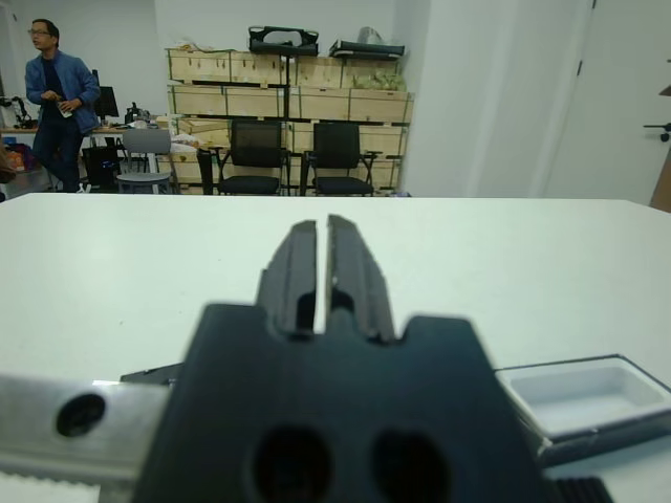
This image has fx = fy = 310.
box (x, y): 585,398
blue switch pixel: not found
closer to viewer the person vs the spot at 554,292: the spot at 554,292
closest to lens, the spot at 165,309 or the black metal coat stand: not found
